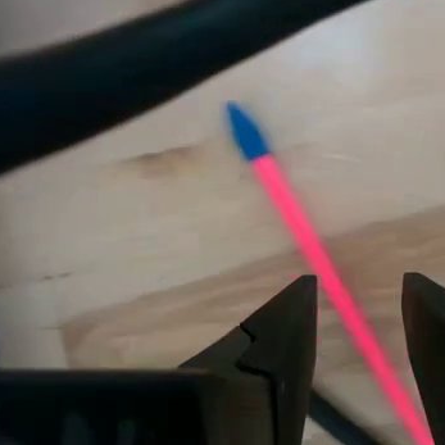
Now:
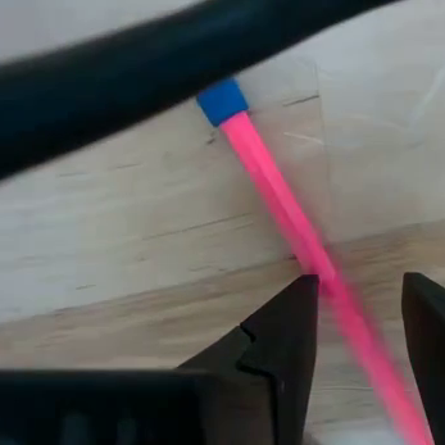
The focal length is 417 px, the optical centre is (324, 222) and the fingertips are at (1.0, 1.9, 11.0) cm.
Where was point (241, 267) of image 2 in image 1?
[265, 258]
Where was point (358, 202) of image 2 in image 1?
[341, 208]
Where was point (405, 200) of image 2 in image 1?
[372, 205]
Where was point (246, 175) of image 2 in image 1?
[269, 194]
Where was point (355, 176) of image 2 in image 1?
[338, 190]
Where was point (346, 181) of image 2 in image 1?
[332, 194]
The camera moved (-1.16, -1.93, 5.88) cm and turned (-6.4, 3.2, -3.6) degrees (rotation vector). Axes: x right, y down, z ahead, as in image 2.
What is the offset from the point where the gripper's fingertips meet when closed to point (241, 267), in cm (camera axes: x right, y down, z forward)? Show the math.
Same point in image 1: (265, 258)
Lens distortion: small
With the camera's turn undone = (265, 258) rotated by (6.4, -3.2, 3.6) degrees = (241, 207)
Disparity in y = 207 - 267 = -60 px
Pixels from centre = 207 - 222 = -15 px
Depth = (focal length * move down - pixels from centre * move ahead) / disparity = (417 * (-1.93) - (-15) * 5.88) / (-60) = (-804.81 - (-88.2)) / (-60) = -716.61 / (-60) = 11.9 cm
Right of the camera = (x - centre x) * depth / focal length = (241 - 324) * 11.9 / 417 = -2.4 cm
Down from the camera = (y - centre y) * depth / focal length = (267 - 222) * 11.9 / 417 = 1.3 cm
From the fingertips = (right, down, depth) - fingertips = (-2.4, 1.3, 11.9) - (1.0, 1.9, 11.0) = (-3.4, -0.6, 0.9) cm
Between the fingers? maybe
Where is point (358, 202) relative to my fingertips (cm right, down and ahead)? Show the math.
Same point in image 1: (341, 208)
Lens distortion: small
With the camera's turn undone = (341, 208) rotated by (6.4, -3.2, 3.6) degrees = (320, 161)
Disparity in y = 161 - 202 = -41 px
Pixels from centre = 161 - 222 = -61 px
Depth = (focal length * move down - pixels from centre * move ahead) / disparity = (417 * (-1.93) - (-61) * 5.88) / (-41) = (-804.81 - (-358.68)) / (-41) = -446.13 / (-41) = 10.9 cm
Right of the camera = (x - centre x) * depth / focal length = (358 - 324) * 10.9 / 417 = 0.9 cm
Down from the camera = (y - centre y) * depth / focal length = (202 - 222) * 10.9 / 417 = -0.5 cm
From the fingertips = (right, down, depth) - fingertips = (0.9, -0.5, 10.9) - (1.0, 1.9, 11.0) = (-0.1, -2.4, -0.1) cm
Between the fingers? no
